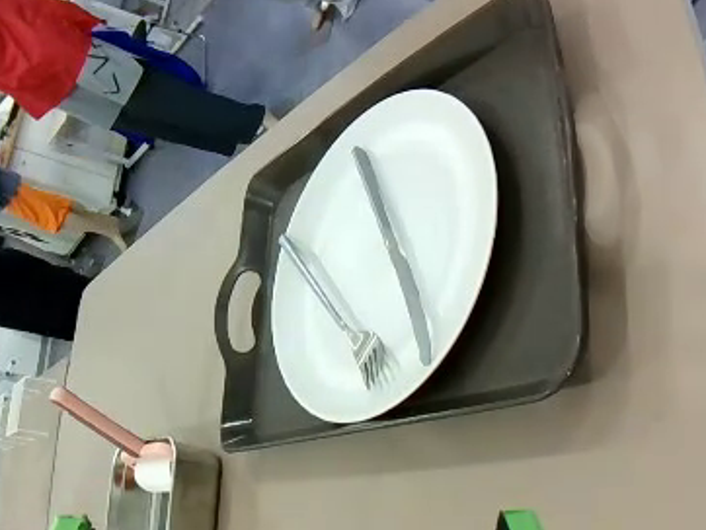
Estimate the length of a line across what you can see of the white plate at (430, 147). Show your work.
Physical span: about 25.5 cm
Opposite edges: (320, 417), (449, 95)
Span in the image = sqrt((449 - 320)^2 + (417 - 95)^2) = 347 px
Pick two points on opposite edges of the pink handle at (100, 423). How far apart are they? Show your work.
Physical span: about 10.8 cm
Opposite edges: (54, 392), (141, 450)
Span in the image = sqrt((141 - 54)^2 + (450 - 392)^2) = 105 px
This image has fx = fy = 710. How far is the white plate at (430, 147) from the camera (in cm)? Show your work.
Depth = focal length * physical span / span in the image = 710 * 25.5 / 347 = 52.2 cm
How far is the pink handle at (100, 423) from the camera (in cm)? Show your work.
Depth = focal length * physical span / span in the image = 710 * 10.8 / 105 = 73.0 cm
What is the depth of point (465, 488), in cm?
42.2
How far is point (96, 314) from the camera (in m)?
1.20
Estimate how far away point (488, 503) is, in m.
0.40
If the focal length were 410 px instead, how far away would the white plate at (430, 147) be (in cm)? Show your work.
Depth = focal length * physical span / span in the image = 410 * 25.5 / 347 = 30.1 cm
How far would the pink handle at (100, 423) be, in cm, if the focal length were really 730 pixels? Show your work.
Depth = focal length * physical span / span in the image = 730 * 10.8 / 105 = 75.1 cm
